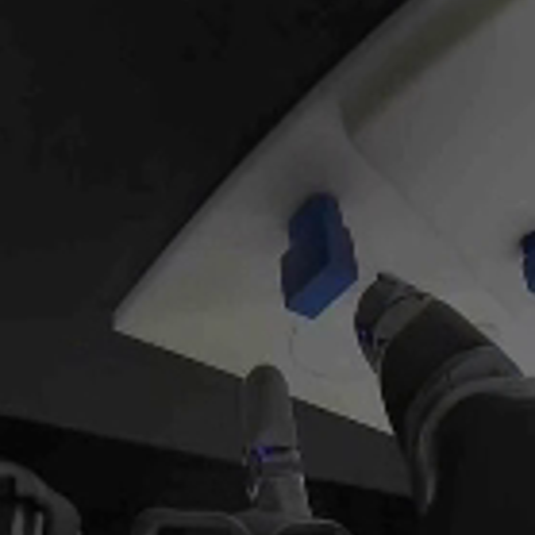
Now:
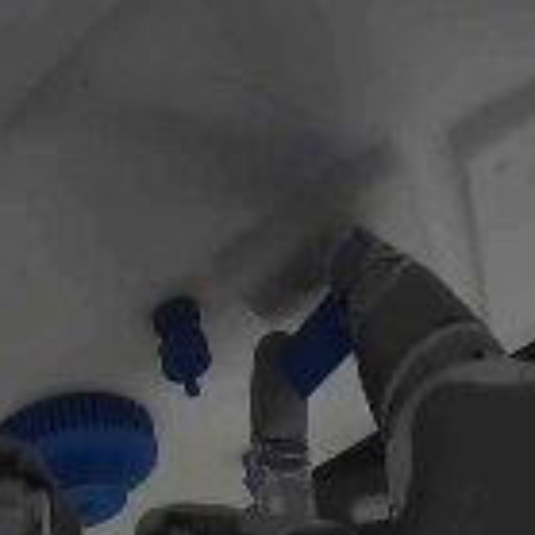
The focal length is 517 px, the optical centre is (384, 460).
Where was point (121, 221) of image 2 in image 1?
out of view
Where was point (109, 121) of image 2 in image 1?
out of view
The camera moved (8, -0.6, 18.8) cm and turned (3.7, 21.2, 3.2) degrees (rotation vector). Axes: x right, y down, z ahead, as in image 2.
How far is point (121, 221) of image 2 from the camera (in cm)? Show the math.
Match in image 1: out of view, so can't triangulate
Estimated depth ≈ 10.4 cm
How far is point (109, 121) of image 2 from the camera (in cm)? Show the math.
Match in image 1: out of view, so can't triangulate
Estimated depth ≈ 8.3 cm
